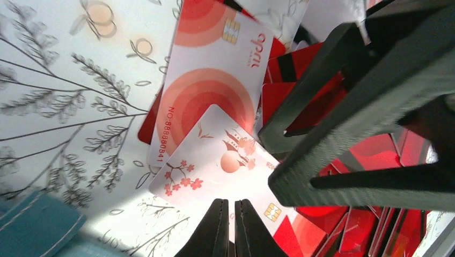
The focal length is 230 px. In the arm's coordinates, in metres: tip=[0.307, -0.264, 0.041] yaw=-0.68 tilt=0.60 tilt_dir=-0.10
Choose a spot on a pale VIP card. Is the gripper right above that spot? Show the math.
Pale VIP card: pixel (221, 46)
Where the gripper would land: (202, 186)
Gap right in the image ~ 0.012 m
Gap up in the image ~ 0.073 m
Image right, in the arm's axes = (cos(yaw), sin(yaw)) = (cos(-0.68), sin(-0.68)) = (0.778, -0.629)
Image up, in the arm's axes = (-sin(yaw), cos(yaw)) = (0.629, 0.778)
Move = gap right * image right + gap up * image up = 0.012 * (0.778, -0.629) + 0.073 * (0.629, 0.778) = (0.055, 0.049) m
New position = tip + move = (0.307, -0.264) + (0.055, 0.049) = (0.362, -0.215) m
Length of the move = sqrt(0.055**2 + 0.049**2) = 0.074 m
Lined up (within 0.02 m)? 0.074 >= 0.02, so no
